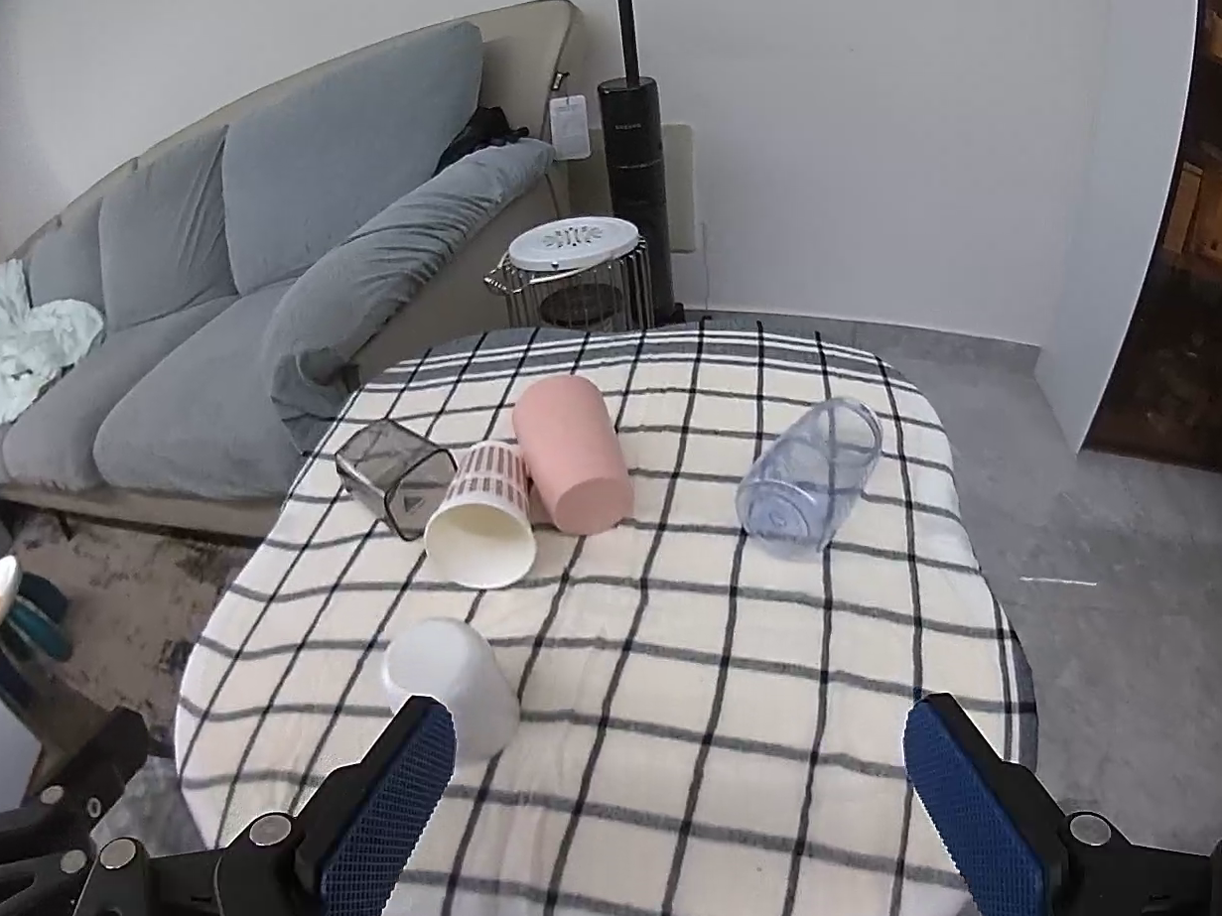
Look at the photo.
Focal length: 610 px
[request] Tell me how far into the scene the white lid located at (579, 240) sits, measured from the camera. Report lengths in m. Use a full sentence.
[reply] Seen from the camera, the white lid located at (579, 240) lies at a depth of 0.726 m.
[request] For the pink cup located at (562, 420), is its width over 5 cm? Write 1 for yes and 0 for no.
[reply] 1
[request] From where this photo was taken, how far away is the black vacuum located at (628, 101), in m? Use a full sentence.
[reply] The black vacuum located at (628, 101) is at a depth of 0.871 m.
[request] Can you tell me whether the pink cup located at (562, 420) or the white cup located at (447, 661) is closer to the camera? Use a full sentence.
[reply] From the camera's viewpoint, the closer of the pink cup located at (562, 420) and the white cup located at (447, 661) is the white cup.
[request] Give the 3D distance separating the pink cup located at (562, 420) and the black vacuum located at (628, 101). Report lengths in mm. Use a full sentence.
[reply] The straight-line distance between the pink cup located at (562, 420) and the black vacuum located at (628, 101) is 820 mm.
